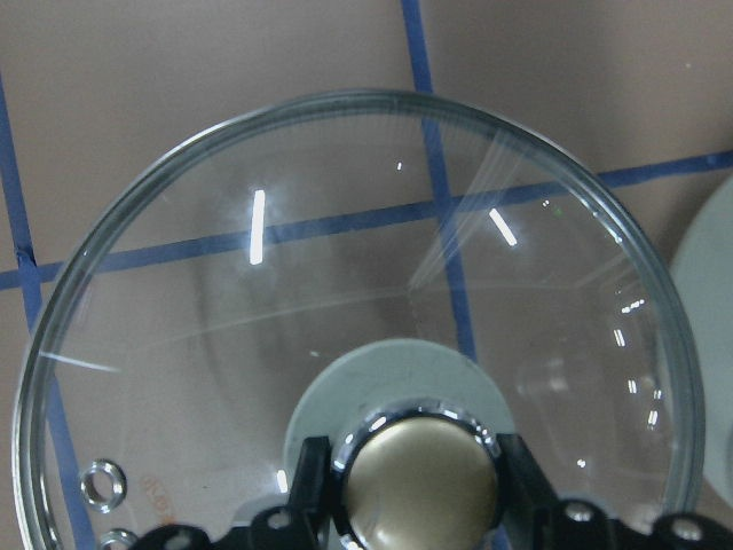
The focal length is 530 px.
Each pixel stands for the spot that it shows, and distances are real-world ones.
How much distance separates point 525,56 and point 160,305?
0.253m

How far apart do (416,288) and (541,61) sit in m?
0.151

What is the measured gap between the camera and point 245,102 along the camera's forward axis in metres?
0.299

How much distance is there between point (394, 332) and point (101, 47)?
228 mm

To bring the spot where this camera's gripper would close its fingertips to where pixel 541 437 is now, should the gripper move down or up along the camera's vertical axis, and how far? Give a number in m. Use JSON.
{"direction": "down", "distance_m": 0.038}

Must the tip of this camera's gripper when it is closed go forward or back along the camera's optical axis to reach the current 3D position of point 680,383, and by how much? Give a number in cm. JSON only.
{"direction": "forward", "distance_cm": 4.6}

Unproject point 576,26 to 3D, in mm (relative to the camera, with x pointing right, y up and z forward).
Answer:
(120, 144, 309)

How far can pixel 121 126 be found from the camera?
29.5cm

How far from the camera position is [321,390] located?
0.523 feet

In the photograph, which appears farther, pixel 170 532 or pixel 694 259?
pixel 694 259

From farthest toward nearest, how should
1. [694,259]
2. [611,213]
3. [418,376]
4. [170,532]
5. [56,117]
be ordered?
[694,259]
[56,117]
[611,213]
[418,376]
[170,532]

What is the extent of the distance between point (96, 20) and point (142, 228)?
0.117 metres

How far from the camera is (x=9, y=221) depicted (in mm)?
294

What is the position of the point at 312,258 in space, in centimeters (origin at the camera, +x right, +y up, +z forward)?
(-3.4, 0.9, 30.1)

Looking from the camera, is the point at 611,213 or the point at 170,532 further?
the point at 611,213

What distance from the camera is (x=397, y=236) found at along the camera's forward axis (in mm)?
304

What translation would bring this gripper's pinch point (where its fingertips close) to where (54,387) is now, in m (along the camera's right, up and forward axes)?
(-0.130, 0.016, 0.037)

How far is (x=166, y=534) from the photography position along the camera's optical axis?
104 millimetres

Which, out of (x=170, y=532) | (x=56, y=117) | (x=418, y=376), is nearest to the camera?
(x=170, y=532)

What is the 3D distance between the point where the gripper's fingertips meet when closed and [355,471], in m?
0.030

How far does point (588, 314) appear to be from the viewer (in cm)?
30.9

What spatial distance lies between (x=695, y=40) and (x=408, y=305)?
0.765 feet

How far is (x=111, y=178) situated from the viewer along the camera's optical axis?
0.296 meters

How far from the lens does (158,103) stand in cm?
29.5

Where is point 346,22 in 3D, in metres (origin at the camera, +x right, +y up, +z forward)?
(-0.014, 0.143, 0.300)

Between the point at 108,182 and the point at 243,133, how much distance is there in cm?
13.9

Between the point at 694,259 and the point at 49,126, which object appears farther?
the point at 694,259
